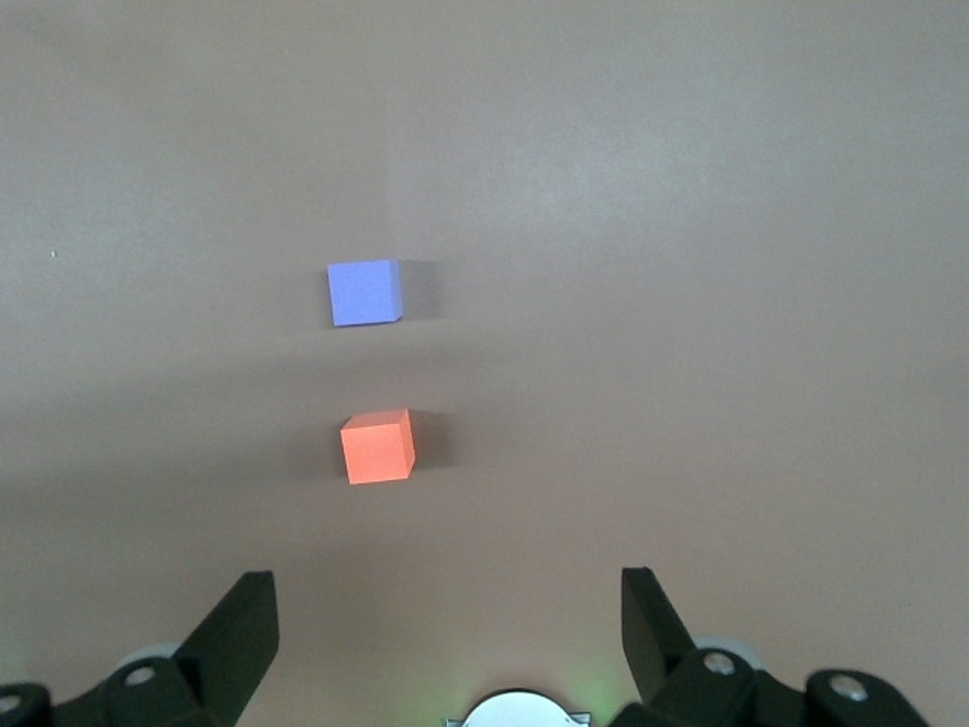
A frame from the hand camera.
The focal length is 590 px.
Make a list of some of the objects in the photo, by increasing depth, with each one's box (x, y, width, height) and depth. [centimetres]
1. blue cube: [327, 261, 76, 65], 57.4 cm
2. orange cube: [341, 409, 74, 76], 60.6 cm

